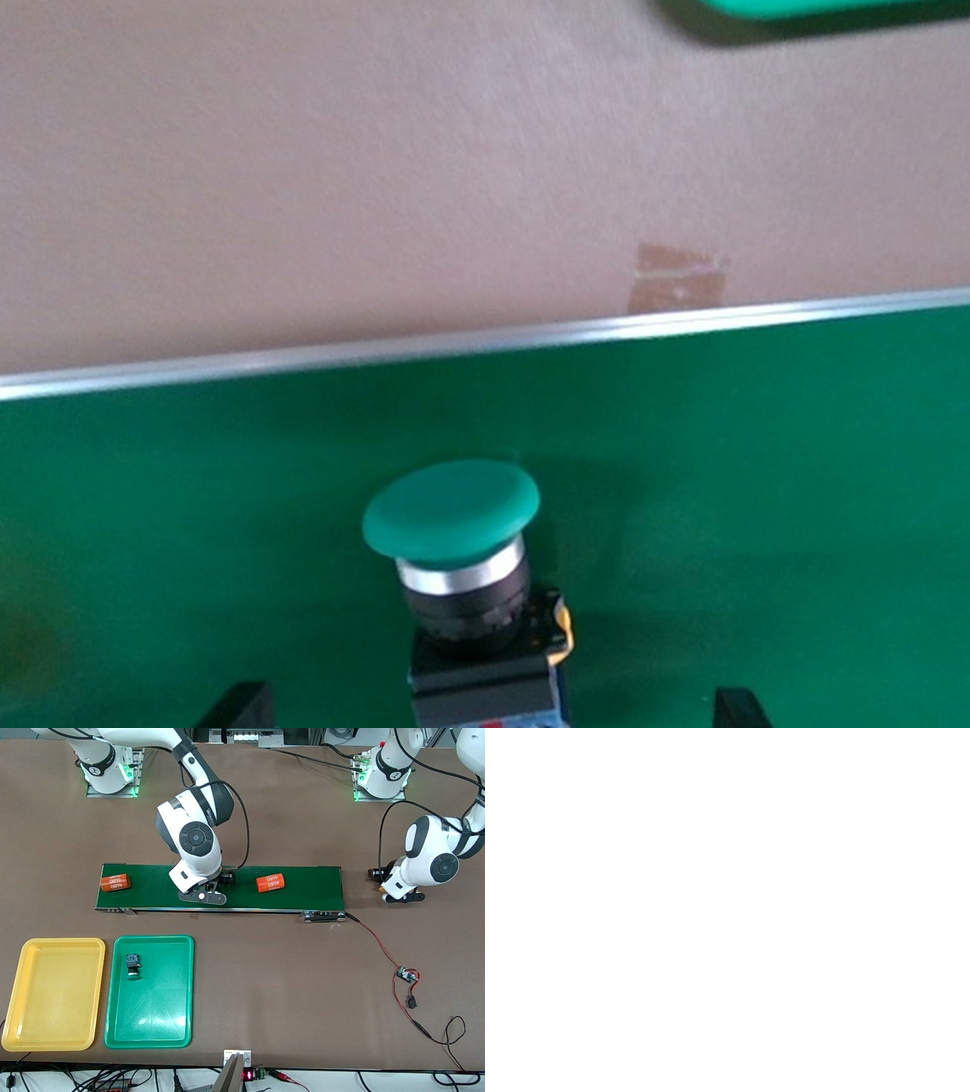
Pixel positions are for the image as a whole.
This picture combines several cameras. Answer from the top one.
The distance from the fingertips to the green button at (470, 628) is 1.9 cm.
